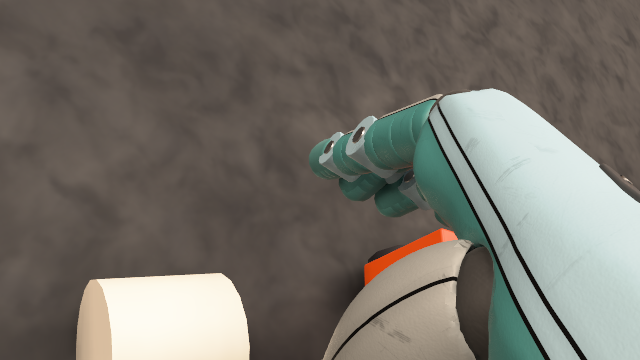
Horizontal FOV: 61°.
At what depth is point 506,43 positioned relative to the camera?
677mm

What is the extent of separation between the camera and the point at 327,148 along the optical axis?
208 mm

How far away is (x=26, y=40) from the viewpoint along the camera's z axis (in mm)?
342

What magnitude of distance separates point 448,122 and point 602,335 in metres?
0.066

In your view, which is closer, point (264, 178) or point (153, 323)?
point (153, 323)

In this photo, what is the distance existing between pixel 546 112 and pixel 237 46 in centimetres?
41.9

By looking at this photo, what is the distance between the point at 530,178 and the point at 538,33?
2.337 ft

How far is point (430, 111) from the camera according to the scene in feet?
0.478

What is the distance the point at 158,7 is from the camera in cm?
40.6

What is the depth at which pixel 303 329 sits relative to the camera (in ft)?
1.246

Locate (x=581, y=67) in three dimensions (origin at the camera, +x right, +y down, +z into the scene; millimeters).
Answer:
(369, -159, 772)

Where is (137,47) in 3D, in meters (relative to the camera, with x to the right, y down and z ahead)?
(-0.128, -0.093, 0.384)

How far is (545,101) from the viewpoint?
68.1cm

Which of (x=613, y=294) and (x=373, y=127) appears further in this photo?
(x=373, y=127)

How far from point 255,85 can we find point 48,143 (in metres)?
0.162

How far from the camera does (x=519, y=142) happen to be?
0.360 ft

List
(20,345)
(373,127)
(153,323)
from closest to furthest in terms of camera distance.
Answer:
(373,127) → (153,323) → (20,345)

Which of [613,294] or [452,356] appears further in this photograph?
[452,356]

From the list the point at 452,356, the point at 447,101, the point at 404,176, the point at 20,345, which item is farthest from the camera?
the point at 20,345

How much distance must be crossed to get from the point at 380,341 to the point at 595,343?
4.0cm

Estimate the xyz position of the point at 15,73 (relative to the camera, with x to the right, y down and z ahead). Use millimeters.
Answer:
(-184, -64, 331)

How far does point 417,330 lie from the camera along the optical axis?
9.7 cm

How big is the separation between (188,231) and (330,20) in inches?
10.04
